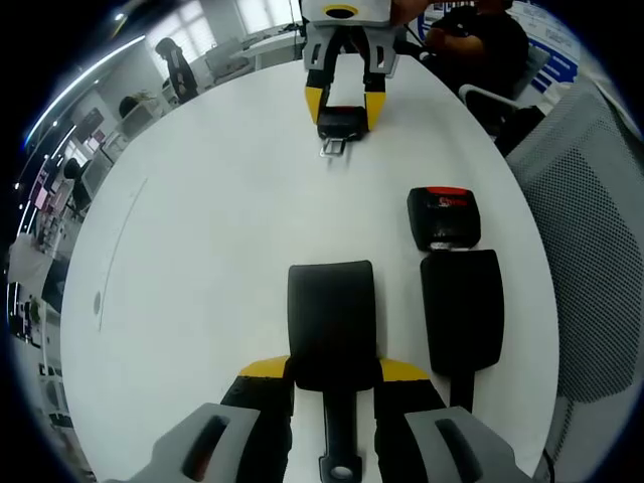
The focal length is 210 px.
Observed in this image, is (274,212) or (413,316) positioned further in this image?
(274,212)

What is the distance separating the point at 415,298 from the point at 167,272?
0.229 meters

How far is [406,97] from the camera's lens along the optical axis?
0.812 ft

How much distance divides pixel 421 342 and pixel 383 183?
0.134 m

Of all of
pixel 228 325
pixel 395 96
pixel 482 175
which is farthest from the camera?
pixel 395 96

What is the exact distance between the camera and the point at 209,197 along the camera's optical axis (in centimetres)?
20.2

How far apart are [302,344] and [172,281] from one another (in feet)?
0.521

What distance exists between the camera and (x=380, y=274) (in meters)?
0.148

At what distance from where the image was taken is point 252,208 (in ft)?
0.608

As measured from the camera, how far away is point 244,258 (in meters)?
0.166

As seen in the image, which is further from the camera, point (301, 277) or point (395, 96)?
point (395, 96)

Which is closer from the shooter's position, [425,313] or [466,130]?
[425,313]

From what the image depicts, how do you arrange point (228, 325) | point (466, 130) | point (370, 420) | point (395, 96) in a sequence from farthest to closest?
point (395, 96)
point (466, 130)
point (228, 325)
point (370, 420)

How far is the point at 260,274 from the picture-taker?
0.520 feet

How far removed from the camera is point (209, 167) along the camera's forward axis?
22.6 centimetres

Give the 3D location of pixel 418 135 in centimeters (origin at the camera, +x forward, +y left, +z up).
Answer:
(20.4, -9.8, 14.0)

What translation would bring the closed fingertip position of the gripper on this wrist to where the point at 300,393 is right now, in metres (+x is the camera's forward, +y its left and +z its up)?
(0.008, 0.025, -0.034)

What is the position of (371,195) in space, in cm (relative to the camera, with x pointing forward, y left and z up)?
(17.5, -3.3, 5.2)

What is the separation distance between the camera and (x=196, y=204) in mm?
202

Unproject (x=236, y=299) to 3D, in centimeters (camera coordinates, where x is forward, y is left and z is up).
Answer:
(15.3, 7.4, -3.3)

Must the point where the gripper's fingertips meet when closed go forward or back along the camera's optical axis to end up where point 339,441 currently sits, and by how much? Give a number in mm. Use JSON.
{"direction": "back", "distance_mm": 23}

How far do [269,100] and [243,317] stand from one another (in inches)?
13.83

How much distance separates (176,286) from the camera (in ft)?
0.539

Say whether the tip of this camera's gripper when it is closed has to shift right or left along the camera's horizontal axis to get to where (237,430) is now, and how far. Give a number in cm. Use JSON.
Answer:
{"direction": "left", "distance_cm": 3.2}

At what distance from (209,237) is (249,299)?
0.256 feet

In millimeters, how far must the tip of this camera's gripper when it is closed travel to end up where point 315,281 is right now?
47

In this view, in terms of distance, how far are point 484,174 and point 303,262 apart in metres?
0.206
